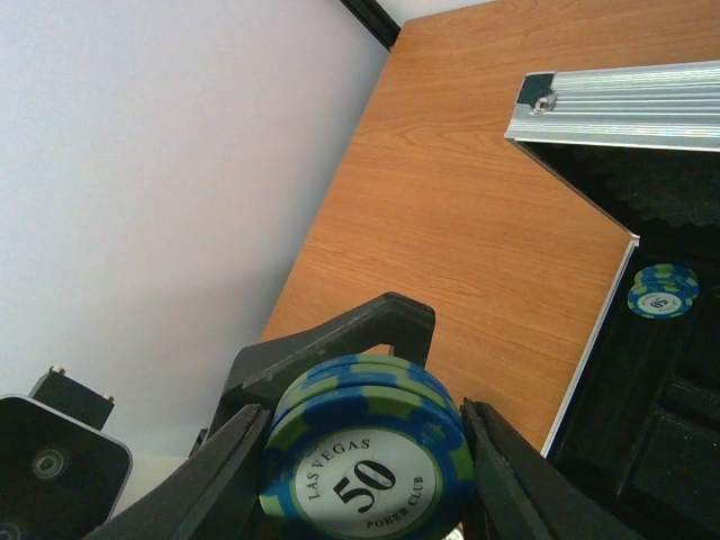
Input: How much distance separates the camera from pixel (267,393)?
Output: 0.14 m
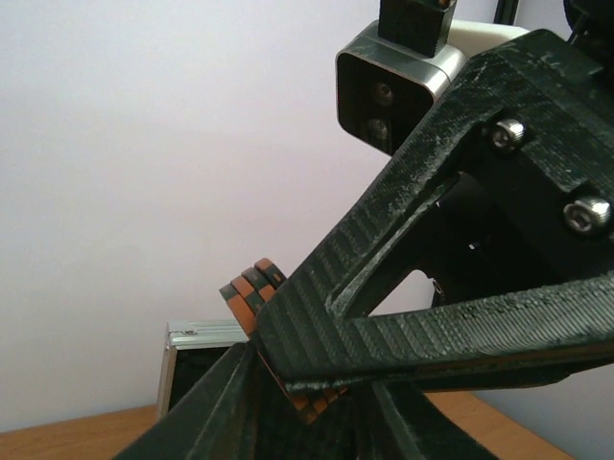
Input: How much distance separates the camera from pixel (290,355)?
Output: 0.07 m
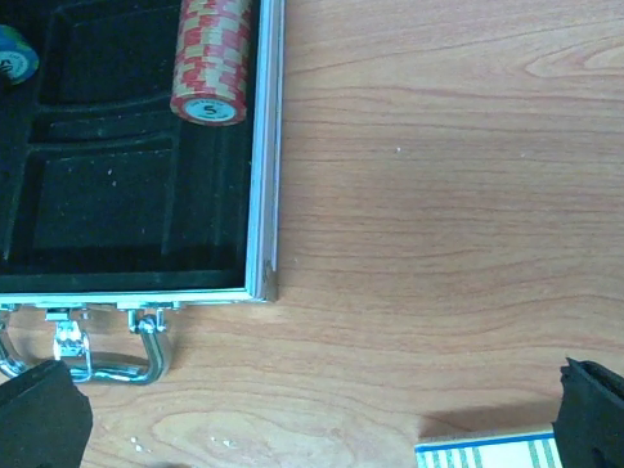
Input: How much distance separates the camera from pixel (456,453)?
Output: 0.20 m
